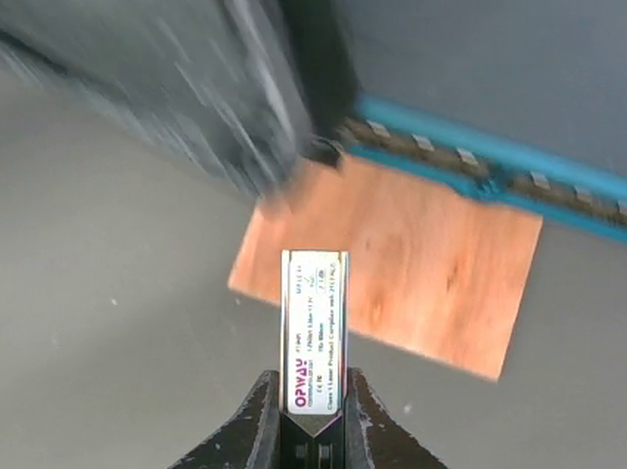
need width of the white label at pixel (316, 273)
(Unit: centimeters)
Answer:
1.1 centimeters
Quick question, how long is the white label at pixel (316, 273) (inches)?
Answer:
1.3 inches
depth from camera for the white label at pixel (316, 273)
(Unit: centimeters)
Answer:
11.2 centimeters
